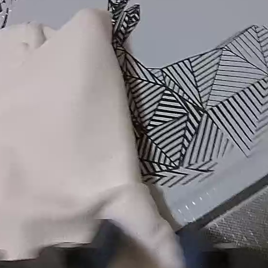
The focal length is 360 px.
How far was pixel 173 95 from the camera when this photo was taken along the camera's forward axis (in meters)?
0.207

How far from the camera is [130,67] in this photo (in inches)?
8.86

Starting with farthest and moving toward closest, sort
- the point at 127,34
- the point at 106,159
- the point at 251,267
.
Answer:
the point at 127,34, the point at 106,159, the point at 251,267

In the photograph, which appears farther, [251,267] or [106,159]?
[106,159]

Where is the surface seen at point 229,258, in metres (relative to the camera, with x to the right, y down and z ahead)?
(0.026, 0.034, 0.092)

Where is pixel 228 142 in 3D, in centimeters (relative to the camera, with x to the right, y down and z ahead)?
(4.9, 0.4, 18.5)

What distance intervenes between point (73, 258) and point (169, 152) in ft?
0.349

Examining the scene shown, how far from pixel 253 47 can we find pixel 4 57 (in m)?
0.165

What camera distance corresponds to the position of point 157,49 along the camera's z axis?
0.733 feet

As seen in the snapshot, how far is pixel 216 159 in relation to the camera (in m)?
0.183

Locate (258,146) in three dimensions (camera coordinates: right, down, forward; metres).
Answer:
(0.064, 0.006, 0.178)

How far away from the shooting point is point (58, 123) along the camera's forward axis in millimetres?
178

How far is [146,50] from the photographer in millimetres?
227

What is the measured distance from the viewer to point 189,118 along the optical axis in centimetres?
19.7

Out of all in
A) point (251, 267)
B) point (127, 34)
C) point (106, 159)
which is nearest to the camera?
point (251, 267)

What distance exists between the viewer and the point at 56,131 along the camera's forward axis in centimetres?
17.8

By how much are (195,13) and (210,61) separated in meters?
0.041

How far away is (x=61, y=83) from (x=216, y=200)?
99 millimetres

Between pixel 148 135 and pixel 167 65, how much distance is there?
0.046 meters

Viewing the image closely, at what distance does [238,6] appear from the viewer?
21.6 centimetres

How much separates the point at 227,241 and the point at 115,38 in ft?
0.491

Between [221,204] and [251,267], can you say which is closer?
[251,267]
